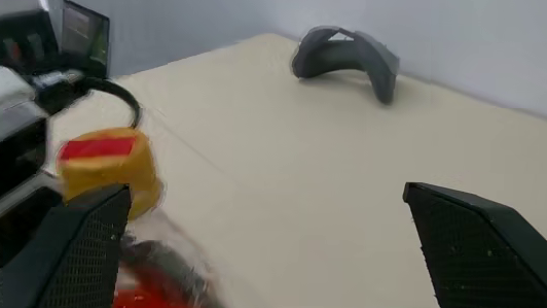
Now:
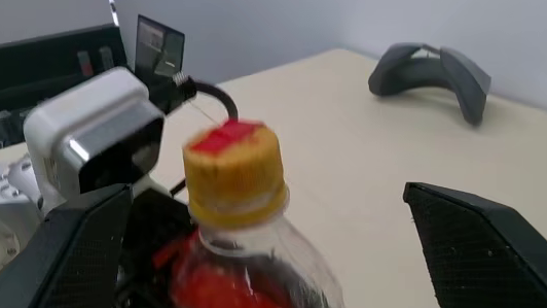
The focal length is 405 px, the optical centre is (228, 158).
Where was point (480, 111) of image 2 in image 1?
[390, 92]
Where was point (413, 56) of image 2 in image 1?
[331, 39]
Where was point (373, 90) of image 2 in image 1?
[296, 73]
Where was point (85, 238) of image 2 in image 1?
on the gripper
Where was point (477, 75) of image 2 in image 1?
[386, 57]
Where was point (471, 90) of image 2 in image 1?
[381, 71]
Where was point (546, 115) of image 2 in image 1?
[449, 94]
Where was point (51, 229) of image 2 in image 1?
on the gripper
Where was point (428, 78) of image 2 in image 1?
[345, 61]
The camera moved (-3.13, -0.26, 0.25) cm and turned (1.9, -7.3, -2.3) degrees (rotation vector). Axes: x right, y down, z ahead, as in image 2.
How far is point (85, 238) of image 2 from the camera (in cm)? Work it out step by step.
Match in image 1: it moves with the camera, so can't triangulate
Depth by eye ≈ 7.3 cm
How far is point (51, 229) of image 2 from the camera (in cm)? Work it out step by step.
Match in image 1: it moves with the camera, so can't triangulate
Depth by eye ≈ 7.2 cm
